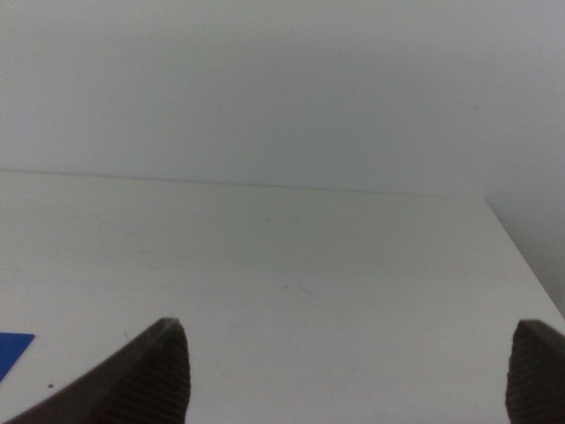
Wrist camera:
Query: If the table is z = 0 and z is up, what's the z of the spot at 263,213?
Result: 0.000 meters
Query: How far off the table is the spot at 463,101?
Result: 0.123 meters
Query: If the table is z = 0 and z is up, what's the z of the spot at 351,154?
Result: 0.049 meters
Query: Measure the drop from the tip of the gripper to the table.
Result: 0.172 meters
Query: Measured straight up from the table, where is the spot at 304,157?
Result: 0.042 meters
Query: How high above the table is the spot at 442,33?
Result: 0.196 meters
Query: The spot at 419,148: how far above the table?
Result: 0.062 meters
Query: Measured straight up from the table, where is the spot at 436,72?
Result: 0.154 meters
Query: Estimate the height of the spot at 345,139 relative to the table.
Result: 0.068 meters
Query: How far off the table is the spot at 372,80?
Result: 0.140 meters
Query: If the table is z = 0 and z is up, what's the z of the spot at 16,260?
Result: 0.000 meters
